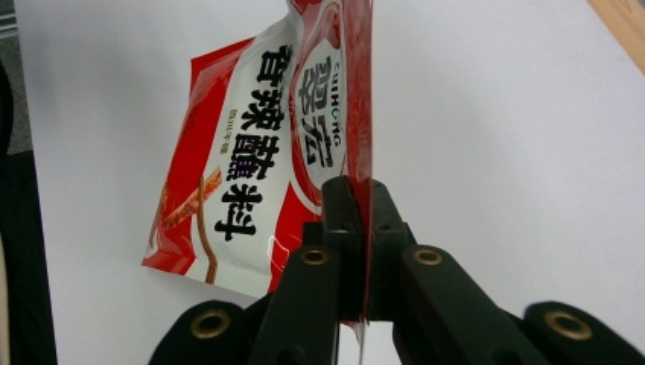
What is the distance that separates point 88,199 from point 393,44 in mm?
268

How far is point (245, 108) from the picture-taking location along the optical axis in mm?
182

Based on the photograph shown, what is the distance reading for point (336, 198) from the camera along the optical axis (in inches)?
3.78

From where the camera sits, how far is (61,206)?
0.225 m

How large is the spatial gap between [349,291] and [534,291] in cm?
20.7

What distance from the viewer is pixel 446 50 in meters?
0.290

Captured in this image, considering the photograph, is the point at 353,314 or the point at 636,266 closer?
the point at 353,314

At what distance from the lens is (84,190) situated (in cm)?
22.9

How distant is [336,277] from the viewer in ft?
0.220

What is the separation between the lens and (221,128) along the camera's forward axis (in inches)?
7.29

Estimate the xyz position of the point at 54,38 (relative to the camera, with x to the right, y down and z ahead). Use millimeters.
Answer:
(-217, -118, 266)

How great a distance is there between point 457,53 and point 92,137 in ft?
0.998

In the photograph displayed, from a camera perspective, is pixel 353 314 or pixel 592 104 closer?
pixel 353 314

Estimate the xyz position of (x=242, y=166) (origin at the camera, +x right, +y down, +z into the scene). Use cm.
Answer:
(-4.1, -0.9, 17.1)

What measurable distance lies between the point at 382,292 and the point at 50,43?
32.9cm

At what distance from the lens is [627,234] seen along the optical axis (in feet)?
0.802

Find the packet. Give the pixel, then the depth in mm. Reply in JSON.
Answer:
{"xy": [251, 152], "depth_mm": 172}

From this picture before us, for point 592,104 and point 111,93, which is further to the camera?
point 592,104
